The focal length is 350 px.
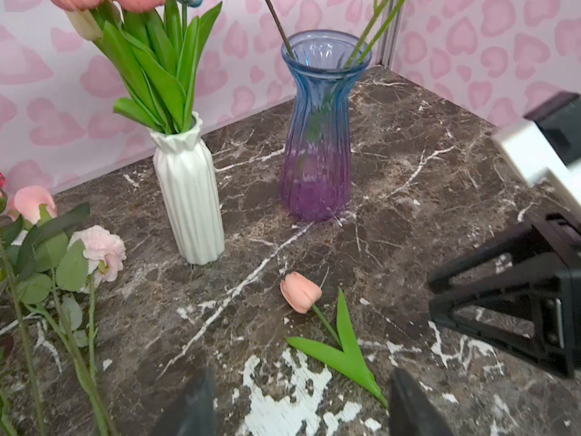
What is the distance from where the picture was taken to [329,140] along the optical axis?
42.6cm

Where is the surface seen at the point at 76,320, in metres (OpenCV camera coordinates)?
(-0.227, 0.100, 0.395)

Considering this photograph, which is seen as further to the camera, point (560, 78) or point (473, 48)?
point (473, 48)

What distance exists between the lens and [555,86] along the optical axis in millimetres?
627

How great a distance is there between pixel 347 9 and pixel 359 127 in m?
0.271

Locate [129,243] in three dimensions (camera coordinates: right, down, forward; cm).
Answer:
(-21.4, 3.0, 48.5)

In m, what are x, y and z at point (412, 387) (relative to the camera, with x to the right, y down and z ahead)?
(0.029, 0.037, 0.087)

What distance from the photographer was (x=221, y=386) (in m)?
0.374

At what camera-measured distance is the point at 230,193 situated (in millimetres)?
549

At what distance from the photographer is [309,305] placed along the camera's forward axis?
15.86 inches

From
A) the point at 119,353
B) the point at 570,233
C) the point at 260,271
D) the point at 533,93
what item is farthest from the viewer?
the point at 533,93

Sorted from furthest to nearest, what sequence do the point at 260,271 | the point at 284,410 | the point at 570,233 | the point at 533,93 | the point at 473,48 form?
the point at 473,48, the point at 533,93, the point at 260,271, the point at 284,410, the point at 570,233

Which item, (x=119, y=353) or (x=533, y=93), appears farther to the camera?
(x=533, y=93)

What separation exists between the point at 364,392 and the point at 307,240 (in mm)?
189

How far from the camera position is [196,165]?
0.359 meters

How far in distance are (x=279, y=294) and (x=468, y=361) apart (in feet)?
0.715

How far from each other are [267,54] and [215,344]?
0.516 metres

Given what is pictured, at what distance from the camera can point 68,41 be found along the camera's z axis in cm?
48.0

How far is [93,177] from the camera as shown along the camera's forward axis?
578 mm

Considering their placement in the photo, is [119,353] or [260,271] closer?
[119,353]

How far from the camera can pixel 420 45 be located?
2.637 feet

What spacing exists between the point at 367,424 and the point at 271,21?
615mm

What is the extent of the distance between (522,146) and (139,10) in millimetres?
253
